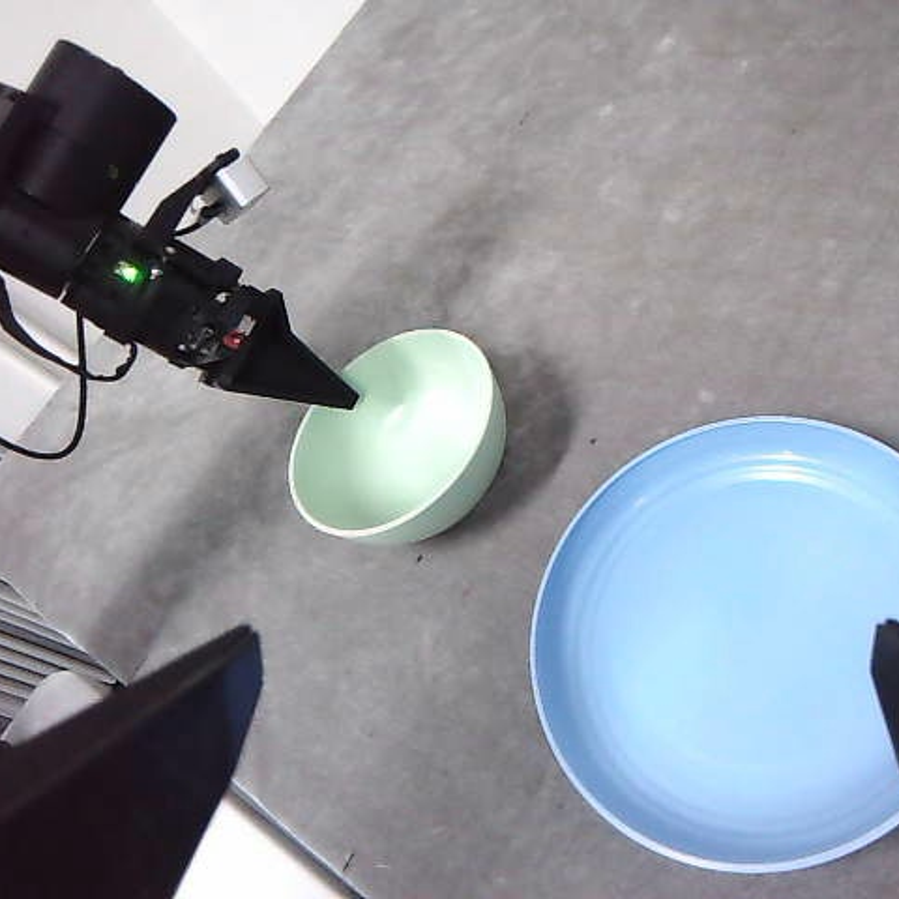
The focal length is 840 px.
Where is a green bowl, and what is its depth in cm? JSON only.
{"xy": [405, 441], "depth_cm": 52.9}
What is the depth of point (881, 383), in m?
0.417
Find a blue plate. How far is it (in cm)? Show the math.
Location: (759, 639)
Endpoints: (643, 844), (870, 436)
Span in the image = √((870 − 643)² + (844 − 436)²) = 467 px
Real span ≈ 19.7 cm
Depth = focal length × real span / span in the image = 840 × 19.7 / 467 = 35.4 cm
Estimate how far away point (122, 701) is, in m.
0.096
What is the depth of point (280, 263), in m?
0.712
